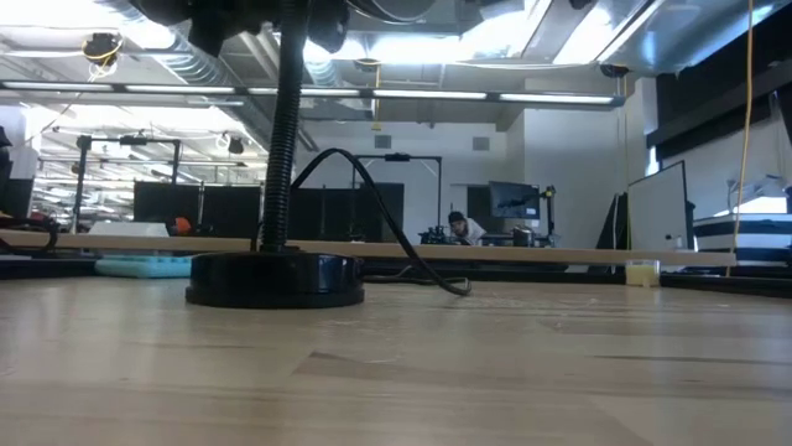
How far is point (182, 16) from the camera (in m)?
0.46
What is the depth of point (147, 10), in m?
0.44
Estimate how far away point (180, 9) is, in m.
0.44
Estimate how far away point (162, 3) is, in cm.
42.2
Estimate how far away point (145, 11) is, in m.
0.45
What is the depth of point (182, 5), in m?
0.44
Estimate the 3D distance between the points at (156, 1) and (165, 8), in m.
0.01
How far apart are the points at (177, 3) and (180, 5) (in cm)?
0.6
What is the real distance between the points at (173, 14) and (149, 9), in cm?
2.3
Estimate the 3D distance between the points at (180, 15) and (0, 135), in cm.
22.0
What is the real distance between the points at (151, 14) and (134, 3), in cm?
2.5
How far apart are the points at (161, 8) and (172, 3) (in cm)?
1.3
